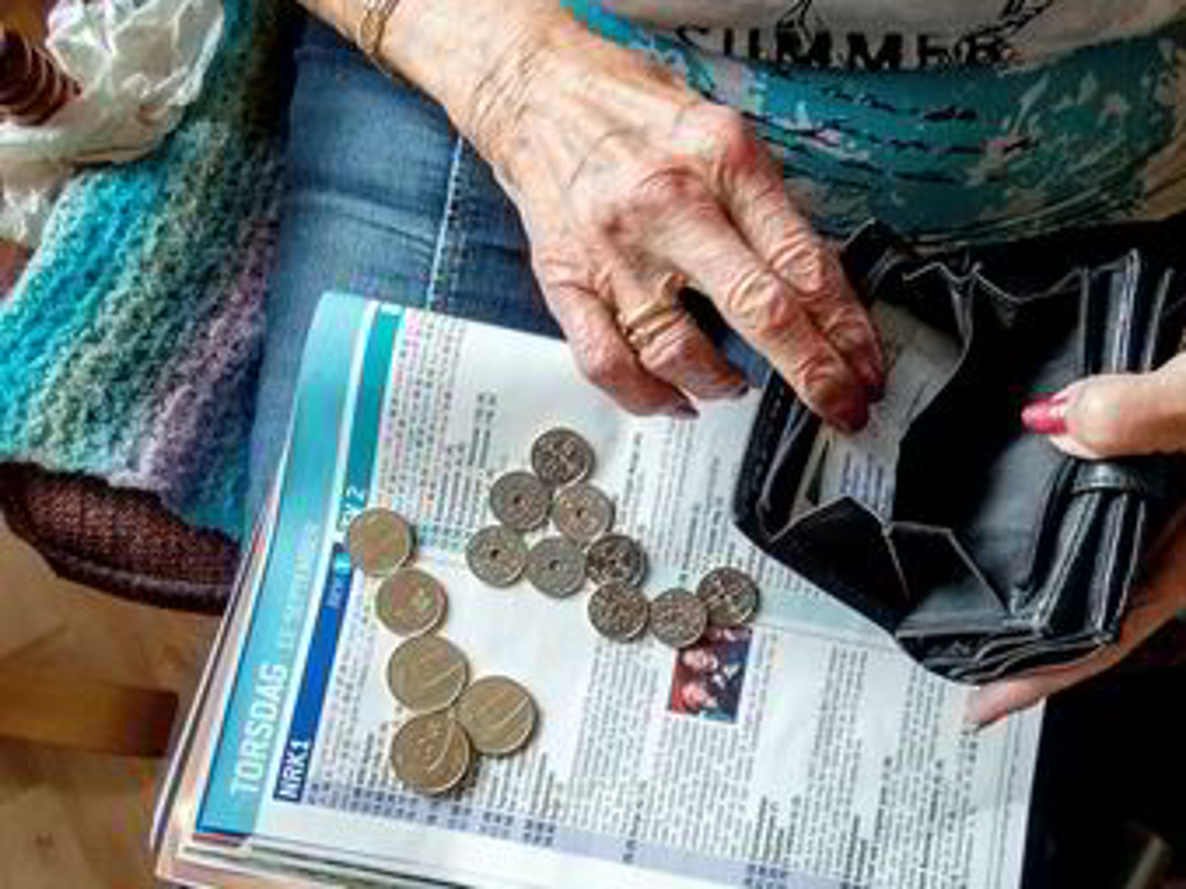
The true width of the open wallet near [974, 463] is 119 mm.
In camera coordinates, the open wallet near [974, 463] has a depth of 731 mm.
